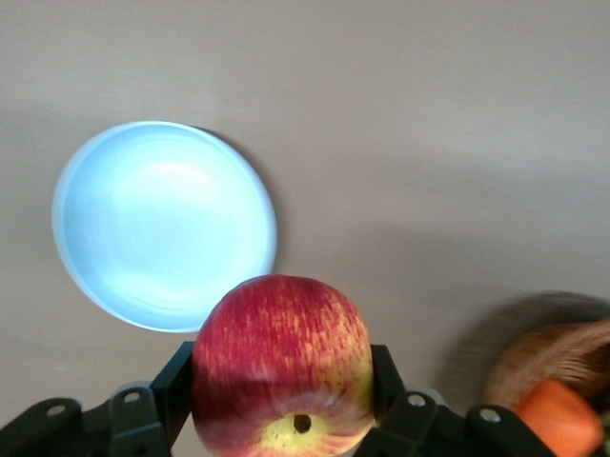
I need to know if the small round red-and-yellow apple @ <283, 374> is closer than 6 centimeters to the camera.
=> No
Let me check the distance from pixel <352, 63> to pixel <478, 40>.
=> Approximately 11.1 centimeters.
From the camera, how far is the light blue round plate @ <144, 224>?
=> It's 35.7 centimeters away.
Guess how far pixel <375, 62> is from the lens.
=> It's about 32.4 centimeters away.
Please compute the straight-line distance between the small round red-and-yellow apple @ <283, 374> and the light blue round plate @ <144, 224>.
=> Roughly 29.0 centimeters in a straight line.
